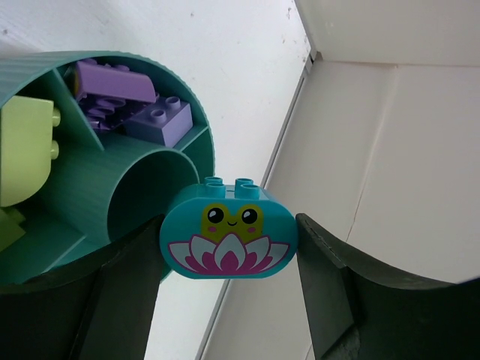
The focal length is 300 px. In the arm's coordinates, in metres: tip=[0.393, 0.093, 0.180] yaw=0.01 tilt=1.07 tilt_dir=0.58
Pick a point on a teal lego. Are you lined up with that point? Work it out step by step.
Teal lego: at (223, 232)
Where the gripper would land if lowered straight down: (231, 220)
Error right in the image ≈ -0.021 m
Error up in the image ≈ 0.008 m, after correcting for the viewing angle (in raw pixels, the point is below the landing spot)
Image right, in the arm's axes = (cos(yaw), sin(yaw)) = (cos(0.01), sin(0.01)) = (1.000, 0.010)
Image up, in the arm's axes = (-sin(yaw), cos(yaw)) = (-0.010, 1.000)
Move = error right × image right + error up × image up = -0.021 × (1.000, 0.010) + 0.008 × (-0.010, 1.000) = (-0.021, 0.008) m
Goal = tip + move = (0.393, 0.093) + (-0.021, 0.008) = (0.372, 0.101) m
Length of the move = √((-0.021)² + 0.008²) = 0.022 m
Lined up (within 0.02 m)? 0.022 ≥ 0.02, so no
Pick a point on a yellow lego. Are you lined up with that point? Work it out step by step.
Yellow lego: at (28, 119)
Where the gripper would land if lowered straight down: (231, 220)
Error right in the image ≈ -0.050 m
Error up in the image ≈ 0.053 m
Image right, in the arm's axes = (cos(yaw), sin(yaw)) = (cos(0.01), sin(0.01)) = (1.000, 0.010)
Image up, in the arm's axes = (-sin(yaw), cos(yaw)) = (-0.010, 1.000)
Move = error right × image right + error up × image up = -0.050 × (1.000, 0.010) + 0.053 × (-0.010, 1.000) = (-0.051, 0.052) m
Goal = tip + move = (0.393, 0.093) + (-0.051, 0.052) = (0.342, 0.145) m
Length of the move = √((-0.051)² + 0.052²) = 0.073 m
Lined up (within 0.02 m)? 0.073 ≥ 0.02, so no
